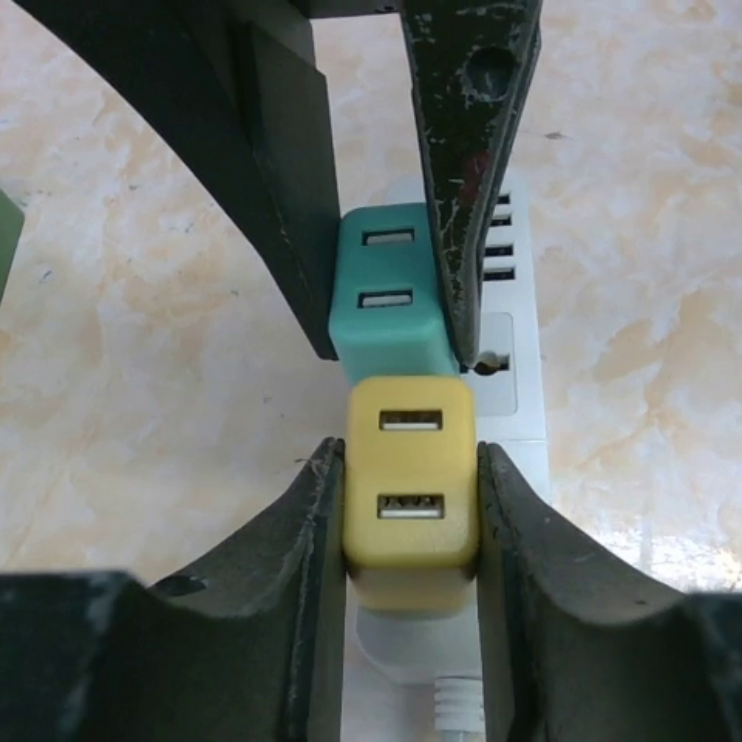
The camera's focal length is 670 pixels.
In top-left-origin pixel coordinates, is the y of the adjacent teal plug at pixel (387,317) minus the y of the mustard-yellow USB plug at pixel (410,441) positive or negative? -> negative
With a gradient filter shading the lower part of the frame, which of the adjacent teal plug at pixel (387,317) or the mustard-yellow USB plug at pixel (410,441) receives heavier shading? -> the mustard-yellow USB plug
